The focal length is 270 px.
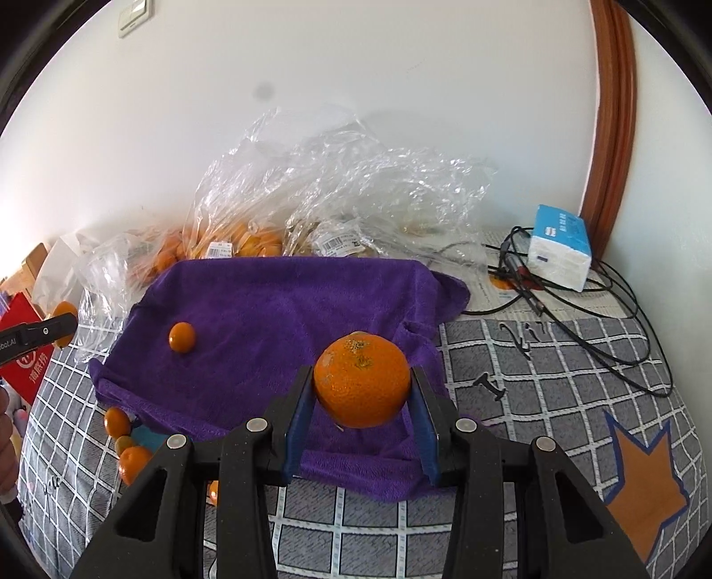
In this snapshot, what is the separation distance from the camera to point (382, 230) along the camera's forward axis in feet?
1.06

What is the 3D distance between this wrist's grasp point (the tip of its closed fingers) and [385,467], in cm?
6.2

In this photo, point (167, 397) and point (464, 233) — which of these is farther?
point (464, 233)

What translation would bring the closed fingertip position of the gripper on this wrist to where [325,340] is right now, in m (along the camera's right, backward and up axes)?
(-0.034, -0.122, 0.002)

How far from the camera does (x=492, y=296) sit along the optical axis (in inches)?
11.33

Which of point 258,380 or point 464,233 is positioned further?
point 464,233

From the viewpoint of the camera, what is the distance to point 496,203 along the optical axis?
15.42 inches

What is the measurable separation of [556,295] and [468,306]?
126mm

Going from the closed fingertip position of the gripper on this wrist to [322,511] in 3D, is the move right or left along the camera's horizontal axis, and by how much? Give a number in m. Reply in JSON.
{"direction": "left", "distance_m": 0.028}

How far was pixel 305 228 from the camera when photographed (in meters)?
0.34

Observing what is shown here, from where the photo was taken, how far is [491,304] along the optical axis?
27.8 centimetres

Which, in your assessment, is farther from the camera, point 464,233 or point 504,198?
point 504,198

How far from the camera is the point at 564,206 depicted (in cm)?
37.9

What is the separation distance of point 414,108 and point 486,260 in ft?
0.77

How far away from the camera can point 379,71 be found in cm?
27.3

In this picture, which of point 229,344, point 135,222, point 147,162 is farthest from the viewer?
point 135,222

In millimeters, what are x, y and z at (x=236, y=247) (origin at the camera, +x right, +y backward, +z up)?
(-170, -342, 76)

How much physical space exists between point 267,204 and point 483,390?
357 millimetres

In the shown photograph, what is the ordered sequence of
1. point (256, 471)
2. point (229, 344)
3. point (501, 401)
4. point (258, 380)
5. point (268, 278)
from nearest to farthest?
point (256, 471)
point (501, 401)
point (258, 380)
point (229, 344)
point (268, 278)

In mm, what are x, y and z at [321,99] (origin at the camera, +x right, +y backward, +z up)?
(-56, -302, 283)

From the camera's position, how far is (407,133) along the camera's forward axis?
0.33 meters

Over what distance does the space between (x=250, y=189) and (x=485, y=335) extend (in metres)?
0.36

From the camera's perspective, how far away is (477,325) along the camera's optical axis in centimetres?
25.0

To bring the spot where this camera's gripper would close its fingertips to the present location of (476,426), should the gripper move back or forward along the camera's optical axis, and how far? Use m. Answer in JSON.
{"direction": "back", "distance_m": 0.057}

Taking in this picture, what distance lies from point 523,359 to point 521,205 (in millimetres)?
301

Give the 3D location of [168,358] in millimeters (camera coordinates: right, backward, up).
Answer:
(-210, -242, -60)

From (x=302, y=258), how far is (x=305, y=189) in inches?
4.82
